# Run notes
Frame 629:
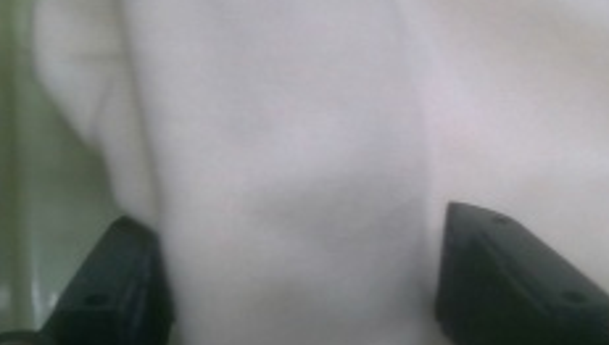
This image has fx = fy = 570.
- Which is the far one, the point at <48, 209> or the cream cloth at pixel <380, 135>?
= point at <48, 209>
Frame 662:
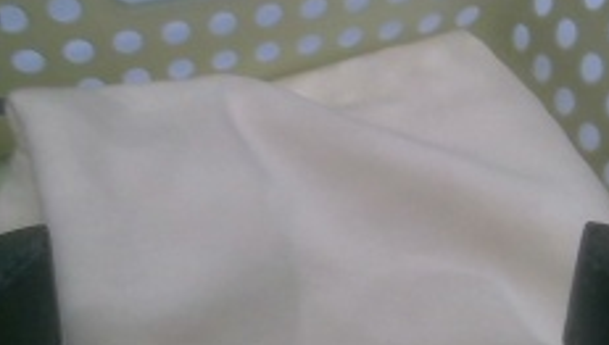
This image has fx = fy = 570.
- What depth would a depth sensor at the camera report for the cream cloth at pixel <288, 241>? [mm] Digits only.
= 148
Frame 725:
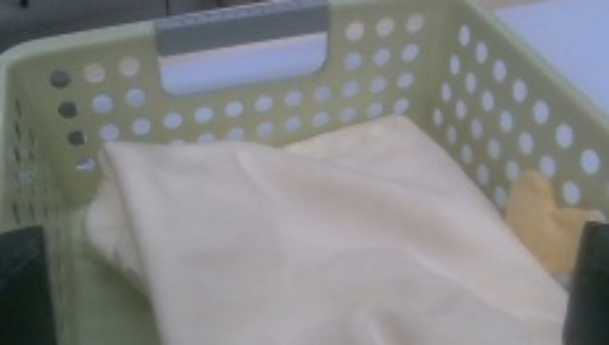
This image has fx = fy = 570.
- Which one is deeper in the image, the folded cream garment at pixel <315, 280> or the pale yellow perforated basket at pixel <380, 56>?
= pale yellow perforated basket
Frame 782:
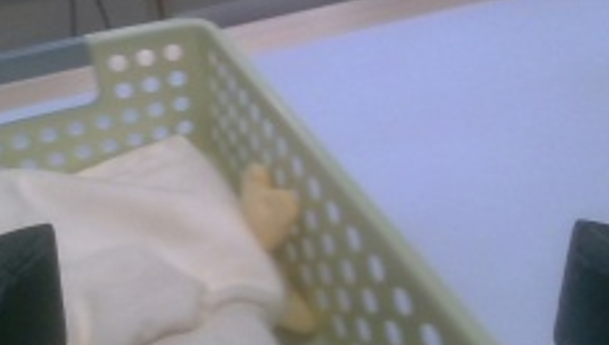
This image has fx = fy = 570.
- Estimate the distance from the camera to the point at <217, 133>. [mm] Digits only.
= 323
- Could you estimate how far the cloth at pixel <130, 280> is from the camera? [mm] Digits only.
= 200
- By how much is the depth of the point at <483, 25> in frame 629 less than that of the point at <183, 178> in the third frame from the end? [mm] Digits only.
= 35
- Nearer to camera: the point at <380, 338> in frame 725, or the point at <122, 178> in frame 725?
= point at <380, 338> in frame 725
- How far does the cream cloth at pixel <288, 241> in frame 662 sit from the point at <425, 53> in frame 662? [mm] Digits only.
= 90
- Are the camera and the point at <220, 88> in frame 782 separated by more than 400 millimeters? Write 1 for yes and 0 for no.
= 0
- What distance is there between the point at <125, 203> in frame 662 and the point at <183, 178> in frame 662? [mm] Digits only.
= 18
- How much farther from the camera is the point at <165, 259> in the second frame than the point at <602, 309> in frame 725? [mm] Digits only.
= 36
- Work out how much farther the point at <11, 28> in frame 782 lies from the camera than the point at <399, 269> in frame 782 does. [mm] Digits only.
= 1129
